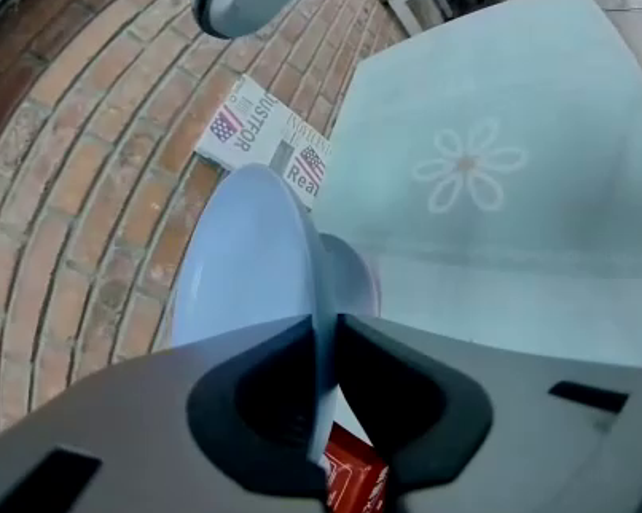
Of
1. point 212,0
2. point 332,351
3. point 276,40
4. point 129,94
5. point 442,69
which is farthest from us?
point 276,40

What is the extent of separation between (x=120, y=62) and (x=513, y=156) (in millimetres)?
635

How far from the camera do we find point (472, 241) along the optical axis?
0.903 ft

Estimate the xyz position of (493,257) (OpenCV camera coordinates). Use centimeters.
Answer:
(20.3, 0.9, 25.3)

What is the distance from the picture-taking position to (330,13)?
520 millimetres

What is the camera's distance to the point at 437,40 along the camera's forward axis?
380mm

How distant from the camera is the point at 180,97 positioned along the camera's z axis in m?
0.34

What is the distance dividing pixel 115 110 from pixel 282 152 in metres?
0.32

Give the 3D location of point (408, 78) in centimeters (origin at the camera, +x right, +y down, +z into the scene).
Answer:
(19.6, -38.4, 41.8)

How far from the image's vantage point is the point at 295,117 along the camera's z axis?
18.03 inches

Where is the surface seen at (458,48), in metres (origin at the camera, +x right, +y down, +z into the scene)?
(0.289, -0.415, 0.336)

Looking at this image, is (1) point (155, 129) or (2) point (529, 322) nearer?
(2) point (529, 322)

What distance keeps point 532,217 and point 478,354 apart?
0.26 metres

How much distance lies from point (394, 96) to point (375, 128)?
90 mm

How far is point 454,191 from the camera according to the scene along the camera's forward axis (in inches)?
11.99

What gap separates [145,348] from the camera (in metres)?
0.37

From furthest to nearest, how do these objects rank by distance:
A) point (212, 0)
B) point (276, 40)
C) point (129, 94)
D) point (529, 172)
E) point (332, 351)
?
point (276, 40) → point (129, 94) → point (529, 172) → point (332, 351) → point (212, 0)

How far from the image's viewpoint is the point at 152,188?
0.35 m

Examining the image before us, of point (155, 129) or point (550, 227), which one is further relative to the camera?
point (155, 129)

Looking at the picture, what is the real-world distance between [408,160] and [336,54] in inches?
19.16

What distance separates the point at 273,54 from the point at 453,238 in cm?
55.2

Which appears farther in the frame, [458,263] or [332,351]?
[458,263]

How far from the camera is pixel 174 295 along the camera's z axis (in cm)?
40.0
